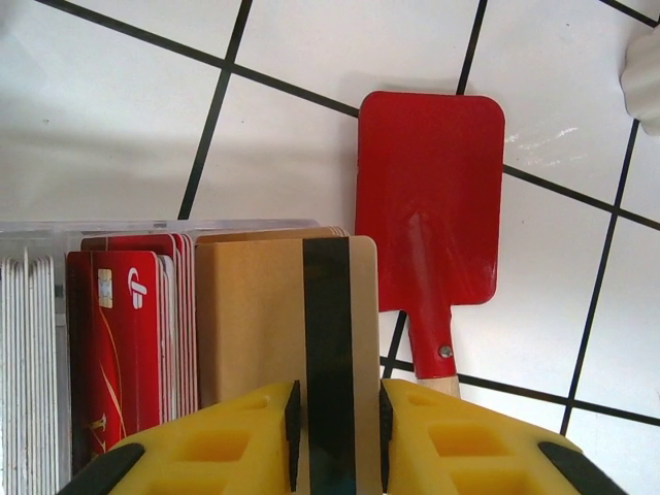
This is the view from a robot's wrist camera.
- Could you figure out which of the gold-tan card near (x=258, y=309) and the point at (x=535, y=216) is farther away?
[a] the point at (x=535, y=216)
[b] the gold-tan card near (x=258, y=309)
- [a] the point at (x=535, y=216)
- Kindly provide the distance between the gold-tan card near (x=258, y=309) and the red shovel near (x=428, y=197).
[a] 103 mm
[b] 67 mm
- [a] 103 mm
- closer one? the point at (x=158, y=409) / the red shovel near (x=428, y=197)
[a] the red shovel near (x=428, y=197)
[b] the point at (x=158, y=409)
- [b] the point at (x=158, y=409)
- Let me know the depth of the point at (x=273, y=454).
[a] 66 mm
[b] 16 mm
[c] 33 mm
- [a] 66 mm
- How do the point at (x=548, y=118) and the point at (x=50, y=130) compare, which is closer to the camera?
[a] the point at (x=50, y=130)
[b] the point at (x=548, y=118)
- [a] the point at (x=50, y=130)
- What depth would a depth sensor at the camera report for the point at (x=39, y=176)?
[a] 56 mm
[b] 91 mm
[c] 147 mm
- [c] 147 mm
- Check: the point at (x=39, y=398) nearer than 60 mm to camera?
[a] Yes
[b] No
- [b] No
